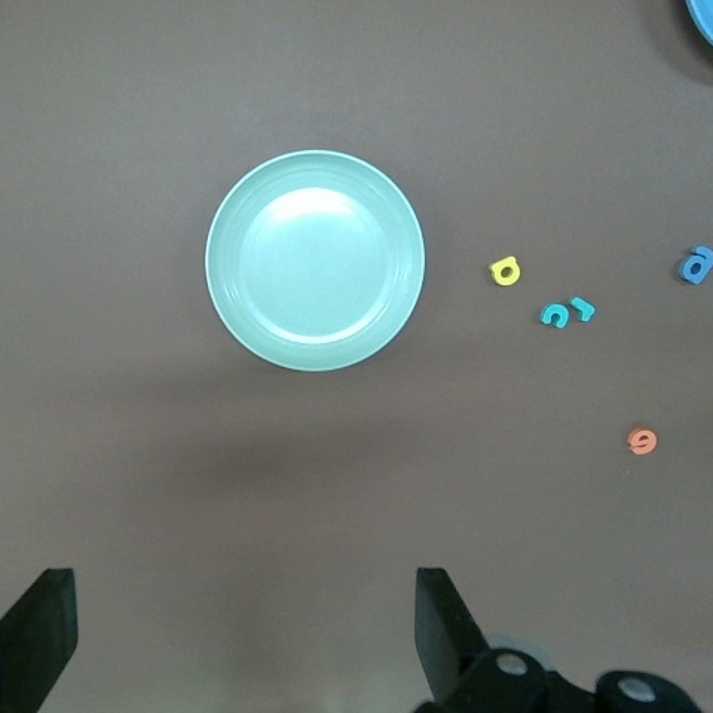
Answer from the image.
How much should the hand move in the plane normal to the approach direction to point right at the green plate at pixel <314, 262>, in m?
0.04 m right, 0.12 m up
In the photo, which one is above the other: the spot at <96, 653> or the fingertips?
the fingertips
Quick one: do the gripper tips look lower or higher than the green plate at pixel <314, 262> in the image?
lower
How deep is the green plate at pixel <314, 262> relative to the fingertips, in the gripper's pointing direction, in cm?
39 cm
